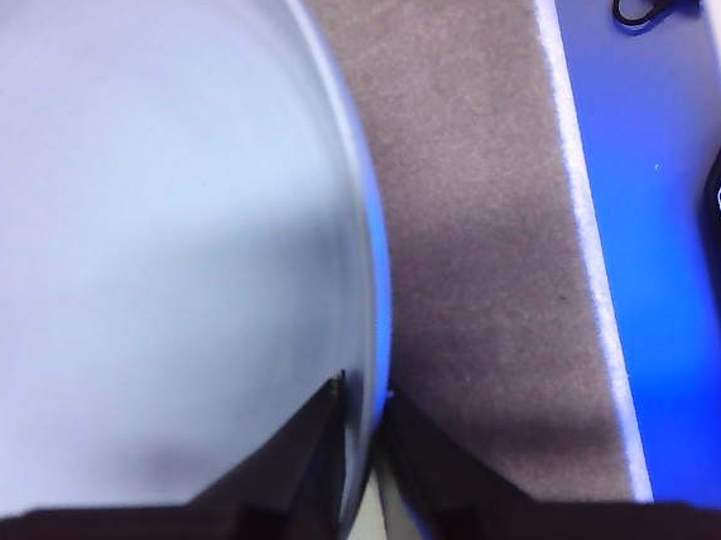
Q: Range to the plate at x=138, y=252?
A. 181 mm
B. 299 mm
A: A
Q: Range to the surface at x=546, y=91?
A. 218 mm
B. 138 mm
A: A
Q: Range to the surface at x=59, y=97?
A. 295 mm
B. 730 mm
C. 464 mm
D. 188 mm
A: D
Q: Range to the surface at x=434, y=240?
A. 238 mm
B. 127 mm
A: A
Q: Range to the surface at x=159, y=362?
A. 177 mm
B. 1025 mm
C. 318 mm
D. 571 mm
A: A
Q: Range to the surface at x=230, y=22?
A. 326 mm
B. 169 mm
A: B
